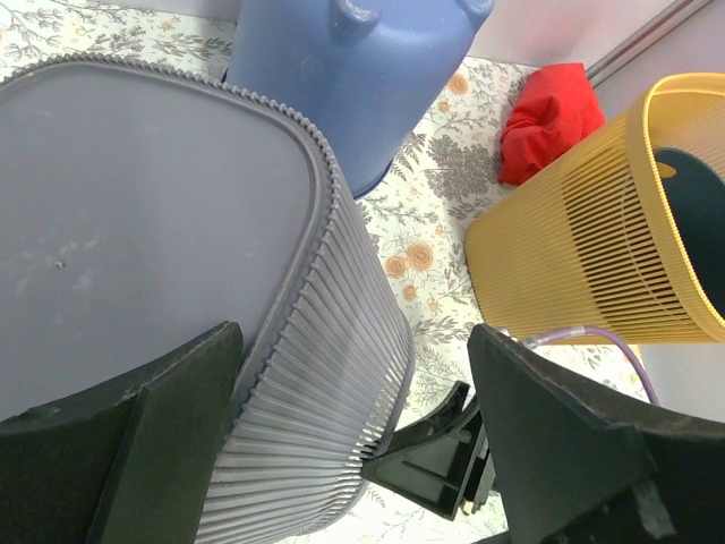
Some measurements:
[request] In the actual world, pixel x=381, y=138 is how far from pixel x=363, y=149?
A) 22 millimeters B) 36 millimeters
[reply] A) 22 millimeters
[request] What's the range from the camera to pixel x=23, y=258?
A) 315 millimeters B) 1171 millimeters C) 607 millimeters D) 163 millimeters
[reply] D) 163 millimeters
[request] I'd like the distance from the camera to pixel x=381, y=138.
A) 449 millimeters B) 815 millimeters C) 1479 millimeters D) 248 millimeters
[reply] A) 449 millimeters
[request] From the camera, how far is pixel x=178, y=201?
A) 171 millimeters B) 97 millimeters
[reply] A) 171 millimeters
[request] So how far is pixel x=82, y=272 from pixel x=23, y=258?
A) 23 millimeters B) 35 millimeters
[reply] A) 23 millimeters
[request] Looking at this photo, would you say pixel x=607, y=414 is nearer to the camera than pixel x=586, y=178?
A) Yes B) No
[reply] A) Yes
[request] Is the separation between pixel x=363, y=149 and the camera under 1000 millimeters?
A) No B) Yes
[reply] B) Yes
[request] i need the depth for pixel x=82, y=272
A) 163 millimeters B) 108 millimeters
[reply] A) 163 millimeters
